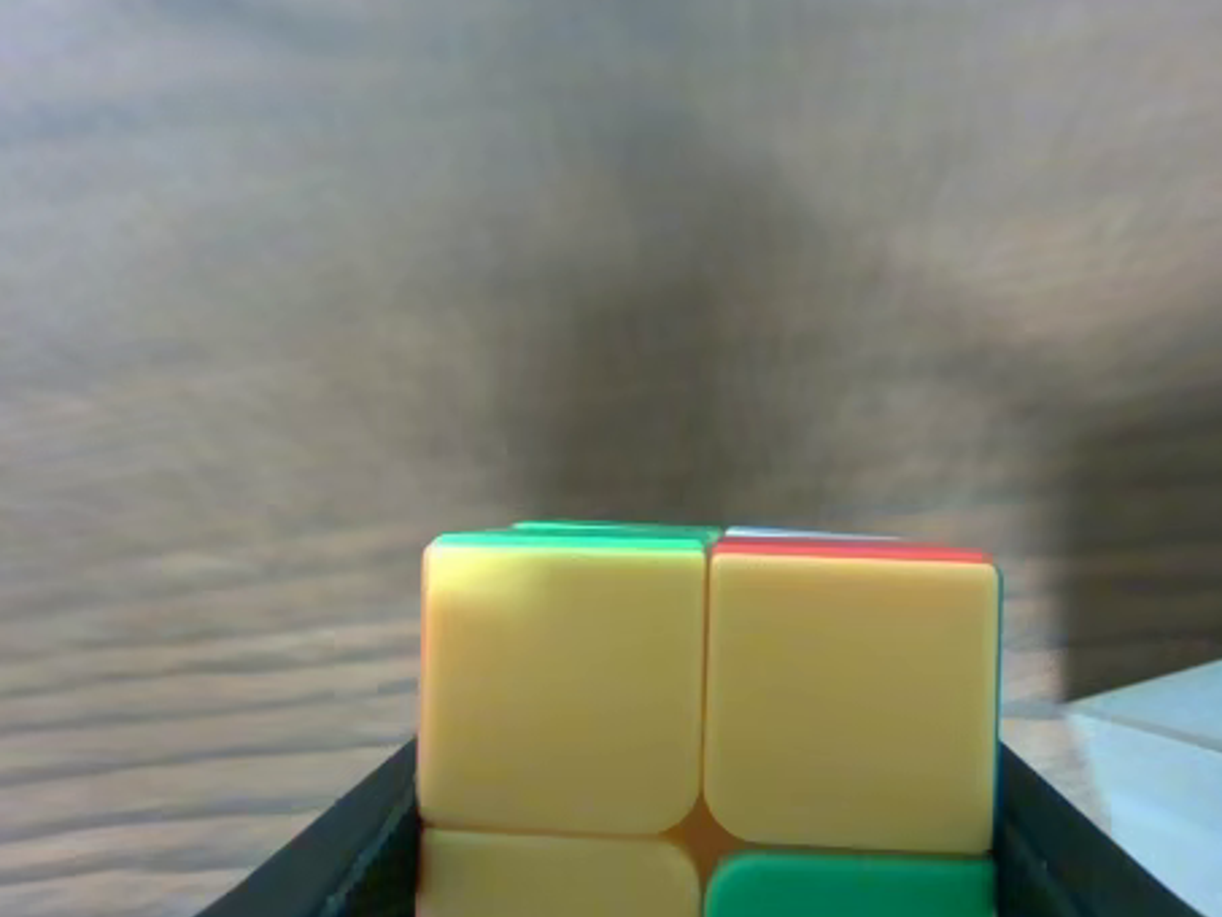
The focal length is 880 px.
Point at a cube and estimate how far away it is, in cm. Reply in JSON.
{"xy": [527, 894], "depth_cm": 7.6}
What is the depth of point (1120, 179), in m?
0.211
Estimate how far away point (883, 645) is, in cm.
7.5
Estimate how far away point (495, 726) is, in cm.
7.6
